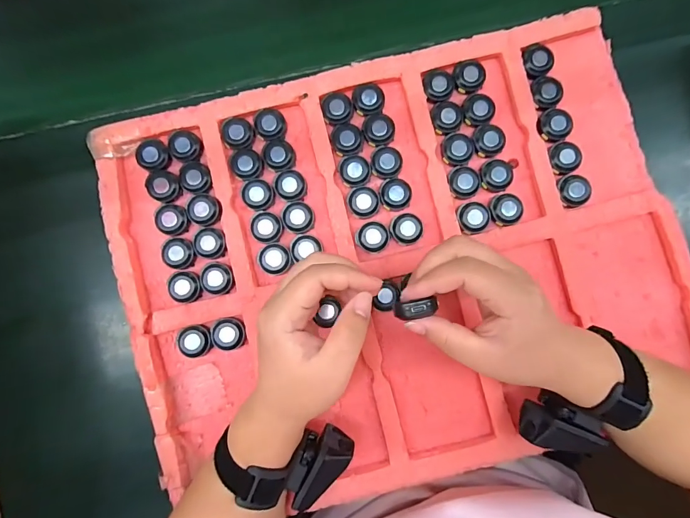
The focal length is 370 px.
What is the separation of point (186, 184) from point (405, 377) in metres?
0.271

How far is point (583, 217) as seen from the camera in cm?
32.9

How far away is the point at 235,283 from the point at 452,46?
301mm

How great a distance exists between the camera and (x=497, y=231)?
337 millimetres

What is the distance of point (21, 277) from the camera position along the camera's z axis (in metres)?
0.420

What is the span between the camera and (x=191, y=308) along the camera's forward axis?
1.138 feet

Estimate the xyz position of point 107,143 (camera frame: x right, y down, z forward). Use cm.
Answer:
(-21.9, -10.6, 35.7)

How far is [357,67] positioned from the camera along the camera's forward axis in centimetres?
35.0

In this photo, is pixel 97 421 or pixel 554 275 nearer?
pixel 554 275

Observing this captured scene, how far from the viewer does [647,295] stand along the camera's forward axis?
331 millimetres

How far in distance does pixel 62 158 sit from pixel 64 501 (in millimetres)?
391

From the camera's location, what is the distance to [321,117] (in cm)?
35.2

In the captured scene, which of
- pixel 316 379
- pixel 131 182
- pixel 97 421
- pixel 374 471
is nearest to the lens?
pixel 316 379

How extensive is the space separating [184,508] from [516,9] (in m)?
0.567

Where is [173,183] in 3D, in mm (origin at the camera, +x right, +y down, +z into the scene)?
(-158, -70, 355)

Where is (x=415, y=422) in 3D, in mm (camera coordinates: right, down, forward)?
(65, 151, 340)

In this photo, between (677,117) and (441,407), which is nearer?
(441,407)

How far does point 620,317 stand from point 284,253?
12.38 inches

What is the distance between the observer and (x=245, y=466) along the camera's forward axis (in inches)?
10.33

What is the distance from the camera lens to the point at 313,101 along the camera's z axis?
13.88 inches

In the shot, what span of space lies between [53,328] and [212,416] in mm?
233

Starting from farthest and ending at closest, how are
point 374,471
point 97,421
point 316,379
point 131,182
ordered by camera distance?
point 97,421, point 131,182, point 374,471, point 316,379
